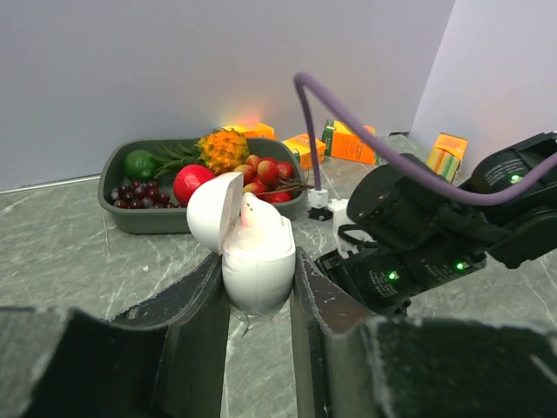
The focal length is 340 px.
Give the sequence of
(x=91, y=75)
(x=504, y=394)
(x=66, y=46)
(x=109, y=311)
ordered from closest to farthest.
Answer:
(x=504, y=394) < (x=109, y=311) < (x=66, y=46) < (x=91, y=75)

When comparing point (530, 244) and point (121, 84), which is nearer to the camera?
point (530, 244)

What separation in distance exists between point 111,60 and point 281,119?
0.390m

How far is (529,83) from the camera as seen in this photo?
0.725 meters

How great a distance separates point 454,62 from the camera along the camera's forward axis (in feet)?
2.835

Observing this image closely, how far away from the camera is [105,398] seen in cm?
4.3

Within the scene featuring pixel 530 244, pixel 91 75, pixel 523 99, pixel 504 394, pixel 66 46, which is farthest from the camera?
pixel 523 99

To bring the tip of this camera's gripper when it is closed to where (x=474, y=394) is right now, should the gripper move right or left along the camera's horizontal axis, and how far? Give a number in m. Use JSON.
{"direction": "right", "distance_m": 0.023}

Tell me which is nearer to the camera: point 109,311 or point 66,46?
point 109,311

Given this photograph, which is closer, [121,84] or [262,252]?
[262,252]

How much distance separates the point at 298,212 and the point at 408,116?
573mm

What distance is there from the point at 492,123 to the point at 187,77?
0.714 meters

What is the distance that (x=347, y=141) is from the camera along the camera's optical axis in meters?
0.819

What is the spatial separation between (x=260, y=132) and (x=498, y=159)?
576 millimetres

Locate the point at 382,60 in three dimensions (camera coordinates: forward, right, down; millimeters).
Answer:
(857, 266, -381)

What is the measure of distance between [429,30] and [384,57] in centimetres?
13.7

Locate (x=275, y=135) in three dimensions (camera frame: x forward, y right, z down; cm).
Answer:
(86.6, -0.5, -19.2)

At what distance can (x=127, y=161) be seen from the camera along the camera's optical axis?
64.4 centimetres

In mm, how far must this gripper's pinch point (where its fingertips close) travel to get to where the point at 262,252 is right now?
44

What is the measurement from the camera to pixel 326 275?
0.349 m

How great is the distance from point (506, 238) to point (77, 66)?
0.686 meters

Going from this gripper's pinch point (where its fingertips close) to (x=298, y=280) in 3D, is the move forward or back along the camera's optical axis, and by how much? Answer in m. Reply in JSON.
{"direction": "back", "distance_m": 0.047}

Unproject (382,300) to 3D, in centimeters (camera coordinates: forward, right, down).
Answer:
(33.2, 10.3, 8.8)

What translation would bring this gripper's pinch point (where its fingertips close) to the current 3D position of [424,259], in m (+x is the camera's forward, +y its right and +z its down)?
(0.140, 0.131, 0.023)

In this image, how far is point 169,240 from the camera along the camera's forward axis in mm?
560

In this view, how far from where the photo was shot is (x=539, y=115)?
0.721m

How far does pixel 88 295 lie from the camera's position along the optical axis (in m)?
0.460
